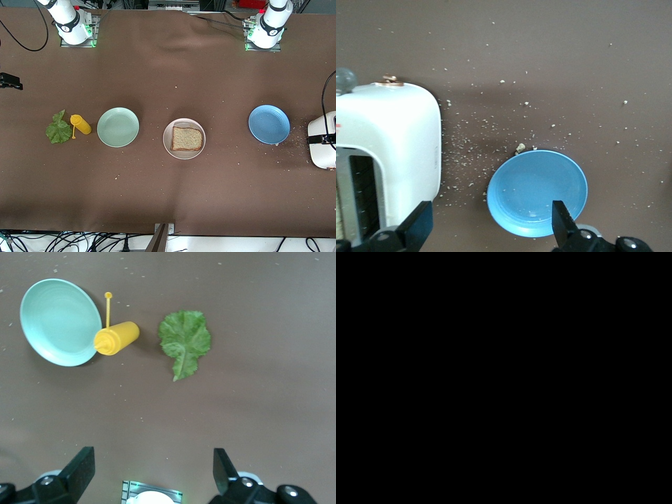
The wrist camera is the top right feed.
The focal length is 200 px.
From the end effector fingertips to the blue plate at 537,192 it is 27.2 centimeters.
